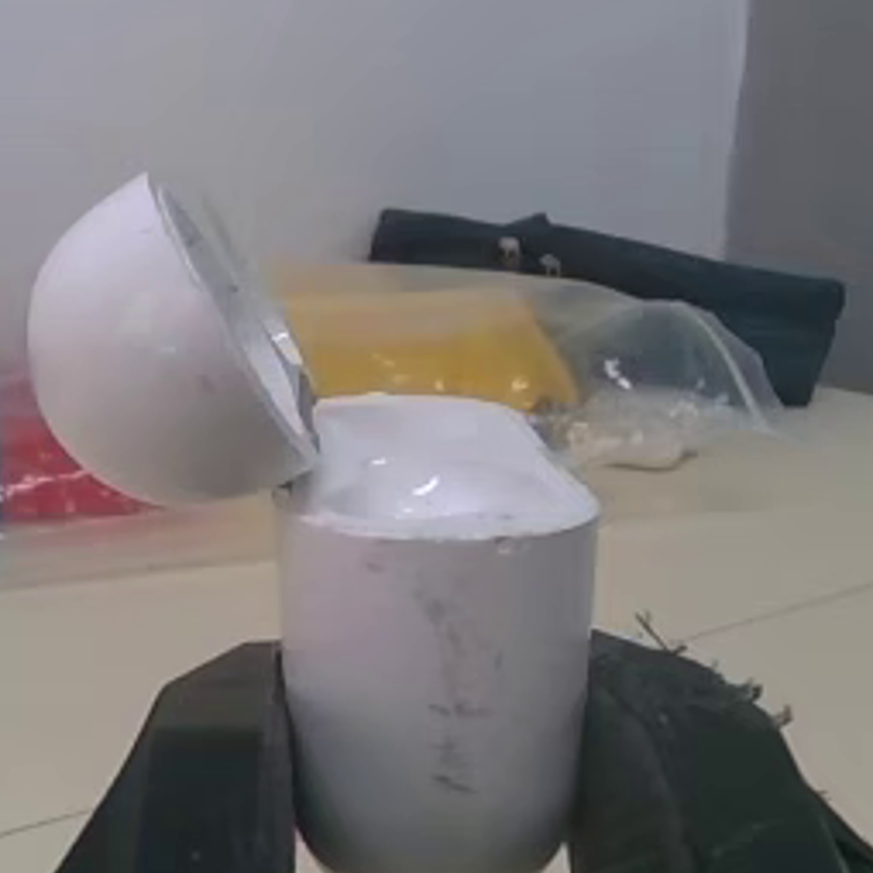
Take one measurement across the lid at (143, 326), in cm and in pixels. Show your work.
Physical size: about 1.9 cm
Edges: (88, 215), (228, 495)
Size in pixels = sqrt((228 - 88)^2 + (495 - 215)^2) = 313 px
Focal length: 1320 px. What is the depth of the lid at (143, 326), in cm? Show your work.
Distance = focal length * physical size / size in pixels = 1320 * 1.9 / 313 = 8.0 cm
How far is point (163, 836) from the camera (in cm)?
6.9
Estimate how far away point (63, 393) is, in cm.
8.0
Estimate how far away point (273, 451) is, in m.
0.08
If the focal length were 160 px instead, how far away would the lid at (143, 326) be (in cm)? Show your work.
Distance = focal length * physical size / size in pixels = 160 * 1.9 / 313 = 1.0 cm
